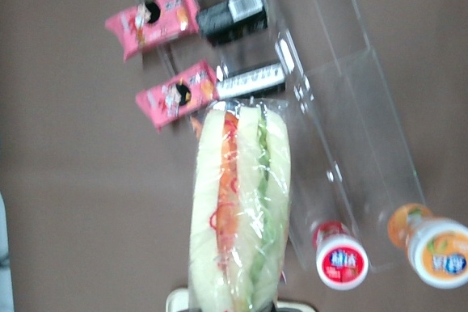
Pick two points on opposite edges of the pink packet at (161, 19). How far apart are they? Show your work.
Actual size ≈ 11.8 cm
Opposite edges: (117, 37), (197, 5)
Apparent size = √((197 - 117)² + (37 - 5)²) = 86 px
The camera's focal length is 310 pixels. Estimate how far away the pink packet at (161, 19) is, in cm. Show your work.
Depth = focal length × actual size / apparent size = 310 × 11.8 / 86 = 42.5 cm
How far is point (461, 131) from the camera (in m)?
0.458
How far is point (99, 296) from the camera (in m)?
0.563
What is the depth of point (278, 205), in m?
0.156
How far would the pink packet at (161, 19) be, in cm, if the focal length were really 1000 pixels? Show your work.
Depth = focal length × actual size / apparent size = 1000 × 11.8 / 86 = 137.2 cm
